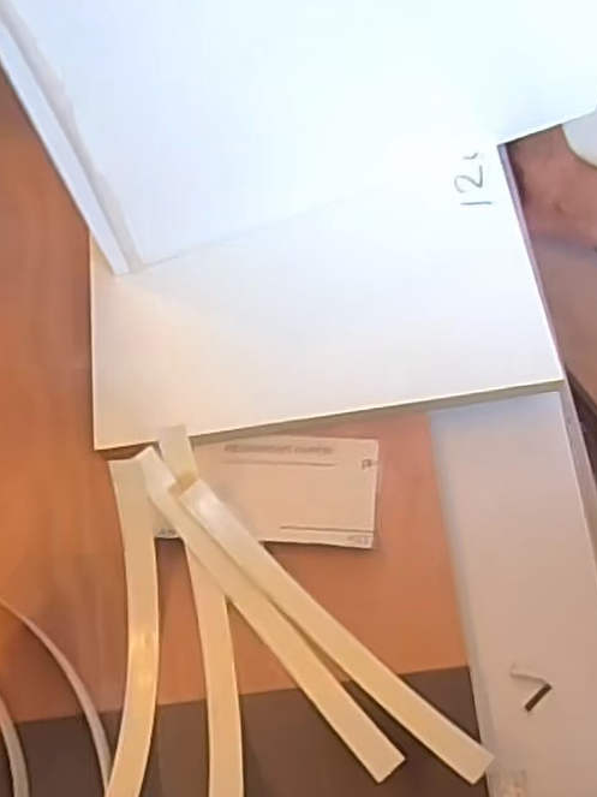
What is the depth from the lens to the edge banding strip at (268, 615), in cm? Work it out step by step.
Edges: (139, 465), (388, 774)
True size parallel to the image plane ≈ 28.9 cm
Apparent size = √((388 − 139)² + (774 − 465)²) = 397 px
Focal length ≈ 820 px
Depth = focal length × true size ÷ apparent size = 820 × 28.9 ÷ 397 = 59.7 cm
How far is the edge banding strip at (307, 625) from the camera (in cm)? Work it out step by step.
Edges: (159, 443), (476, 780)
True size parallel to the image plane ≈ 34.3 cm
Apparent size = √((476 − 159)² + (780 − 443)²) = 463 px
Depth = focal length × true size ÷ apparent size = 820 × 34.3 ÷ 463 = 60.7 cm
